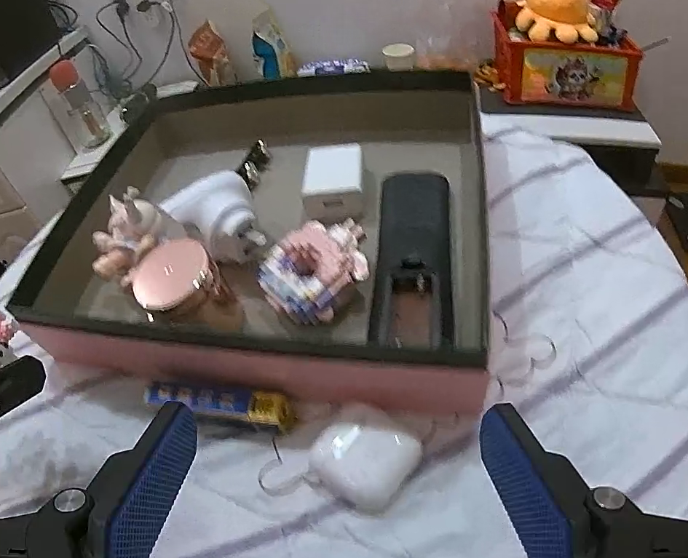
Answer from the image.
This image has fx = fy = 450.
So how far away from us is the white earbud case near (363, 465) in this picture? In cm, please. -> The depth is 18.0 centimeters.
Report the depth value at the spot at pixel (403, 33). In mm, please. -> About 1028 millimeters from the camera.
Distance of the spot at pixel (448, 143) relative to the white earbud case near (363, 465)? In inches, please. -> It's about 9.8 inches.
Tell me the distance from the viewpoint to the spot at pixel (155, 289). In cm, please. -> It's 21.3 centimeters away.
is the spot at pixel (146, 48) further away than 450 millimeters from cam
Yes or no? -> yes
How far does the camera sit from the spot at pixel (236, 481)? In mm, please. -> Close to 200 millimeters.
